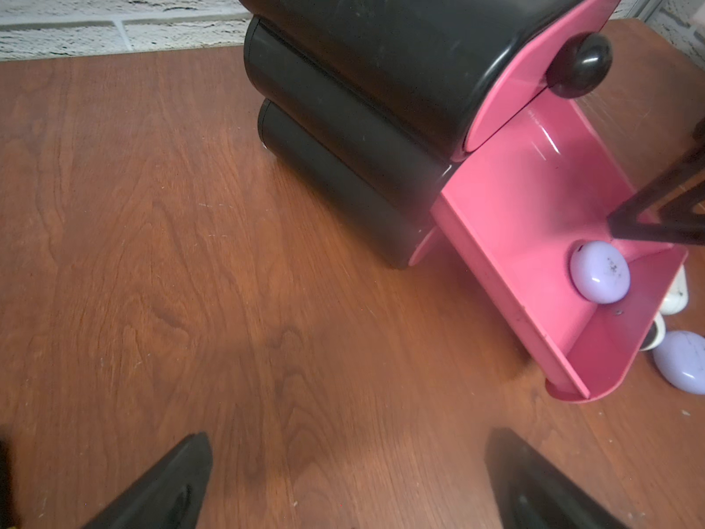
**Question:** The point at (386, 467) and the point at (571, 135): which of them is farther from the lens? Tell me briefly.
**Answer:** Looks like the point at (571, 135).

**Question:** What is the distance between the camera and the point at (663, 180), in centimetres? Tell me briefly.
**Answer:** Roughly 19.5 cm from the viewpoint.

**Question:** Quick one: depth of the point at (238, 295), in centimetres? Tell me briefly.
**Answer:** Around 25.4 cm.

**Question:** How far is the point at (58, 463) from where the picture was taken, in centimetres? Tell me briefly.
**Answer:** Estimated at 19.2 cm.

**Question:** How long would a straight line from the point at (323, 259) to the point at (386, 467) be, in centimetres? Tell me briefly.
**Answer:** Just about 16.4 cm.

